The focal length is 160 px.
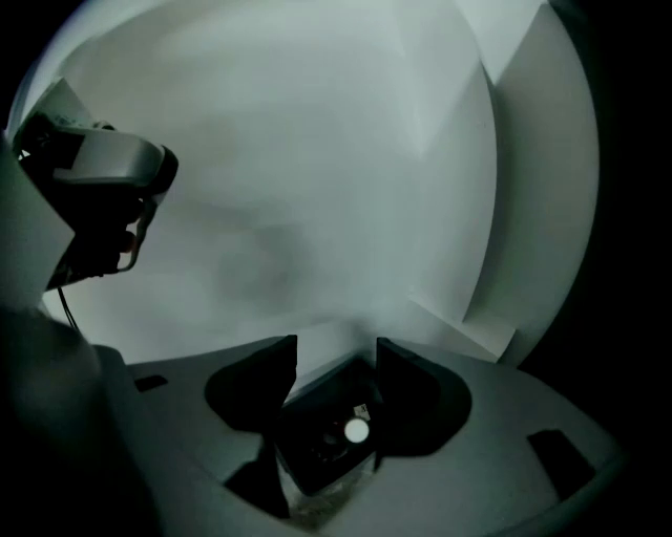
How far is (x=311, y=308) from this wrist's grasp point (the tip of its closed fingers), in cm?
17.6

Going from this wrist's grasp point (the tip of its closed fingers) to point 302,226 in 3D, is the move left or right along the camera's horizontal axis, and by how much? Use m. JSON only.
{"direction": "left", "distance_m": 0.040}

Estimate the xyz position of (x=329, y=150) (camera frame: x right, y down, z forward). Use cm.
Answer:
(-0.9, -16.0, 20.0)

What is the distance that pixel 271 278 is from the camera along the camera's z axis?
0.228m

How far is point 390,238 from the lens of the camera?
297mm

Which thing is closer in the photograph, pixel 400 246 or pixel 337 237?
pixel 337 237

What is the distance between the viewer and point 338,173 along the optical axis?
217mm

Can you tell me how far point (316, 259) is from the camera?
9.82 inches

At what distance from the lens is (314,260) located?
24.8 centimetres

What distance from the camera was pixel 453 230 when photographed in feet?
0.809

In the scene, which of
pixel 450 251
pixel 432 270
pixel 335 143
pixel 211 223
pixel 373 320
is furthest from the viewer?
pixel 373 320

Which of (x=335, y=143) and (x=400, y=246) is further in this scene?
(x=400, y=246)

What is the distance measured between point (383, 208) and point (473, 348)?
0.326m

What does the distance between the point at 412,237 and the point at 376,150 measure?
7.53 inches

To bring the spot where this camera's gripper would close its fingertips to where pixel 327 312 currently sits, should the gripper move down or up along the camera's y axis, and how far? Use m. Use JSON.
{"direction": "down", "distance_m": 0.044}

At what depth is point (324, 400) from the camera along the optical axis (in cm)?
31.2

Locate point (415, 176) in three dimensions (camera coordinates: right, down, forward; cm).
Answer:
(16.0, -16.9, 27.3)

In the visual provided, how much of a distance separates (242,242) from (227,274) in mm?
51

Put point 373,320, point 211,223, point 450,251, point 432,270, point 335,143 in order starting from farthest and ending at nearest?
point 373,320
point 432,270
point 450,251
point 335,143
point 211,223

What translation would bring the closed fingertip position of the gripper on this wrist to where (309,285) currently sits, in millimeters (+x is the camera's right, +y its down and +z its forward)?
(-36, -12, 152)

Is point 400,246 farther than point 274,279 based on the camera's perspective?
Yes

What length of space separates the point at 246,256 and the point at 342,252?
15.0cm

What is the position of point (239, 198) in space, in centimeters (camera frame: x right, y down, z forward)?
(-12.2, -8.0, 17.7)

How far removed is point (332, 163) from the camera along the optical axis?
0.208 meters

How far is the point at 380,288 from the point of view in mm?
331

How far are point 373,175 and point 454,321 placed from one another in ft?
1.082

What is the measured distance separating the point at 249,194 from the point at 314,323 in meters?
0.243
